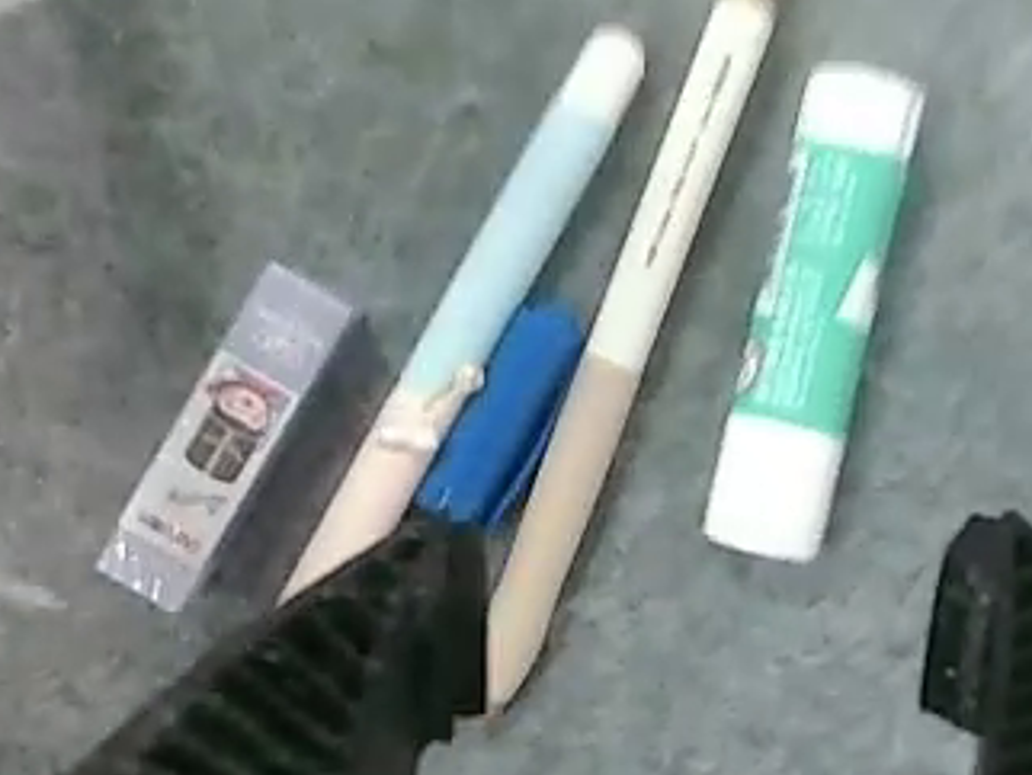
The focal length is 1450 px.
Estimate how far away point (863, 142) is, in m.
0.23
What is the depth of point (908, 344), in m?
0.25
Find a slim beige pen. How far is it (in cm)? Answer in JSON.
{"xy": [655, 254], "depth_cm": 24.0}
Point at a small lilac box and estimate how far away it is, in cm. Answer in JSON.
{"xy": [229, 430], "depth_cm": 23.6}
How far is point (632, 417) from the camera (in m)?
0.25
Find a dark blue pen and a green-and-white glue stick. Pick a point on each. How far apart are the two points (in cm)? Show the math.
Dark blue pen: pixel (504, 417), depth ~ 24.0 cm
Green-and-white glue stick: pixel (815, 299), depth ~ 23.3 cm
Difference in the image plane ~ 5.4 cm
Depth difference = 24.0 - 23.3 = 0.7 cm
Straight-line distance = sqrt(difference in the image plane**2 + depth difference**2) = sqrt(5.4**2 + 0.7**2) = 5.4 cm
